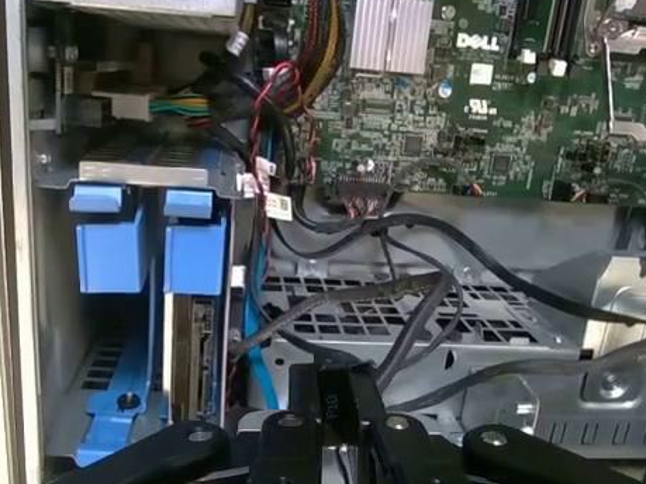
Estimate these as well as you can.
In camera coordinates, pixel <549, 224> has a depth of 15.2 inches.
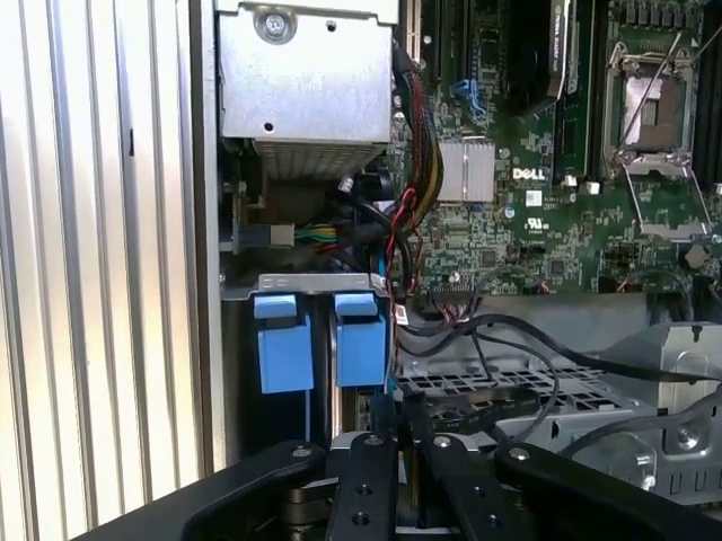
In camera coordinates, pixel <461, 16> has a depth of 12.2 inches.
